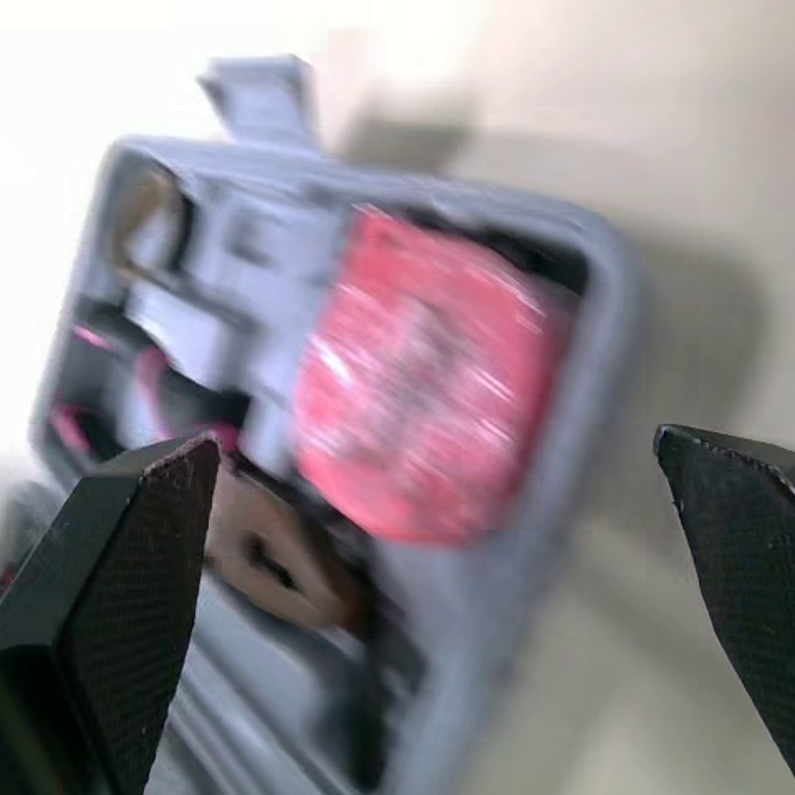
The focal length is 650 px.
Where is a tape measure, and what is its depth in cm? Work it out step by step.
Location: (423, 399)
Edges: (368, 530), (478, 245)
Apparent size = √((478 - 368)² + (530 - 245)²) = 305 px
Real size ≈ 5.6 cm
Depth = focal length × real size / apparent size = 650 × 5.6 / 305 = 11.9 cm
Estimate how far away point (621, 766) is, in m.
0.102
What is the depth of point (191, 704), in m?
0.161
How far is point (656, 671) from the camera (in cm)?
10.0
